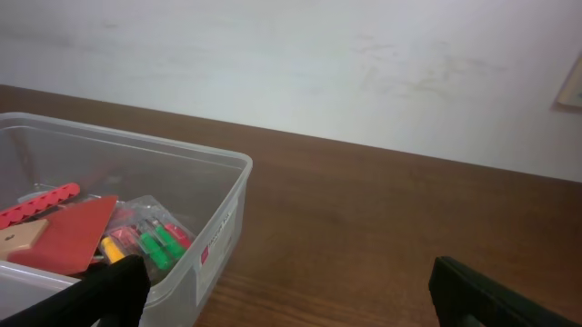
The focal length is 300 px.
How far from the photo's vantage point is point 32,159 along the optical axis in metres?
0.373

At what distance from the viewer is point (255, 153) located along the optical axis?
532 millimetres

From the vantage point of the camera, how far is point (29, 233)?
0.263m

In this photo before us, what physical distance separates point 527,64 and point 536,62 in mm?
12

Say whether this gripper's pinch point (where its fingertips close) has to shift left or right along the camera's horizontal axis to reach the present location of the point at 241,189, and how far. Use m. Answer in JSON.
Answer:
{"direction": "left", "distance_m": 0.043}

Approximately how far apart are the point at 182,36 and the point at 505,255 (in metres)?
0.651

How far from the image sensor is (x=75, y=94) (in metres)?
0.700

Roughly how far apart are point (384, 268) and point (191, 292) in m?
0.210

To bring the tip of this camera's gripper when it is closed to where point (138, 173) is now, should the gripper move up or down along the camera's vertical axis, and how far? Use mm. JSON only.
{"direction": "up", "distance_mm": 22}

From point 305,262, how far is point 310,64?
38.3 cm

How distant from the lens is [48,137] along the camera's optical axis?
0.355m

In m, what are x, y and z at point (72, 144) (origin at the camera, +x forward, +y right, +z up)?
(0.354, -0.262, 0.021)

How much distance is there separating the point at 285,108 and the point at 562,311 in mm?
500

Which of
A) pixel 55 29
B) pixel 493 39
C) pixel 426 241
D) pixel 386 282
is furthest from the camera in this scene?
pixel 55 29

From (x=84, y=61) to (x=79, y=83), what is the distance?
0.188 ft

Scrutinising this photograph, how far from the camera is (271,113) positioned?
2.050 ft

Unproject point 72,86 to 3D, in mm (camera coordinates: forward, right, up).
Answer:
(691, -511, 179)

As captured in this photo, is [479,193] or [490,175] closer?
[479,193]

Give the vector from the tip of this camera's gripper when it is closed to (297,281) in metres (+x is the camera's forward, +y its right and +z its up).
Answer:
(0.206, 0.010, -0.087)

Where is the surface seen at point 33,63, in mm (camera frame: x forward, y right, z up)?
(683, -597, 232)

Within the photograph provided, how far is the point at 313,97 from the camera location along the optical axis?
0.592 m

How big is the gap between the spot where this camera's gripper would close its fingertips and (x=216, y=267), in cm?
20.3

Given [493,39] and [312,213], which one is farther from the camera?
[493,39]

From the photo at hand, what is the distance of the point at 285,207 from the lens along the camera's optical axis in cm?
40.5

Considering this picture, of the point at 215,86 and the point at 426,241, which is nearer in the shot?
the point at 426,241

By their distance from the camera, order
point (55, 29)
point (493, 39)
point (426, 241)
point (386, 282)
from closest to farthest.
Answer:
point (386, 282) < point (426, 241) < point (493, 39) < point (55, 29)

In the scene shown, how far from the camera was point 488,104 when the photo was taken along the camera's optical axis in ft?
1.747
